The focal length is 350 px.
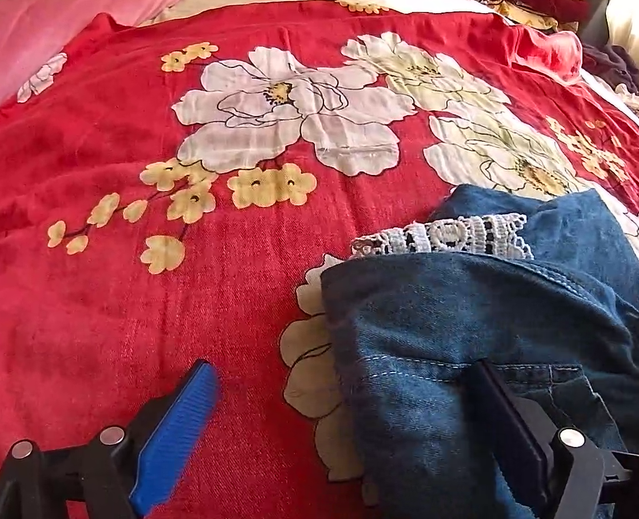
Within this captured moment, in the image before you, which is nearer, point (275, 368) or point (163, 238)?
point (275, 368)

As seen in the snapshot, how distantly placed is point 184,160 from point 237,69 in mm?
105

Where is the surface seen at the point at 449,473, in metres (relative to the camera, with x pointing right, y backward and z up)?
(0.033, -0.074, -0.055)

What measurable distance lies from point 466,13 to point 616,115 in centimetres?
23.3

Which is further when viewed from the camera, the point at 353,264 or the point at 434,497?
the point at 353,264

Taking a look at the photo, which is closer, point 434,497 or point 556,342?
point 434,497

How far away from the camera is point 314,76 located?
245 mm

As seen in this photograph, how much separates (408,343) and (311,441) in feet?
0.155

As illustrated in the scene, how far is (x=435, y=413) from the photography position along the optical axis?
0.085m

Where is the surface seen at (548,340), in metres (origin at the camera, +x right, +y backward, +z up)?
(0.075, -0.097, -0.026)

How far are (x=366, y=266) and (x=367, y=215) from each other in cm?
5.8

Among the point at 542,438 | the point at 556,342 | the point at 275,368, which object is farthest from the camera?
the point at 275,368

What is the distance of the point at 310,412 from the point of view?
0.365 feet

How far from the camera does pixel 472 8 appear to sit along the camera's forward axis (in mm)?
698

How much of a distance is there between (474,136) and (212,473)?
0.246 meters

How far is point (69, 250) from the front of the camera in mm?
152

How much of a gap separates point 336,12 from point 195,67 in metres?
0.222

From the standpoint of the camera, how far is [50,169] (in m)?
0.181

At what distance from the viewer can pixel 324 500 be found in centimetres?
9.4

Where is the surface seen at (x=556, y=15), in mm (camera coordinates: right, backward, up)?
(1114, -1100, 1205)

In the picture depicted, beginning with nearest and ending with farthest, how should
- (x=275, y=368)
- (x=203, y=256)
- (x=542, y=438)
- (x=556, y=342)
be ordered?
(x=542, y=438), (x=556, y=342), (x=275, y=368), (x=203, y=256)

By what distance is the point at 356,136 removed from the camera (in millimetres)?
201

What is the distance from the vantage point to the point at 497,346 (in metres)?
0.097
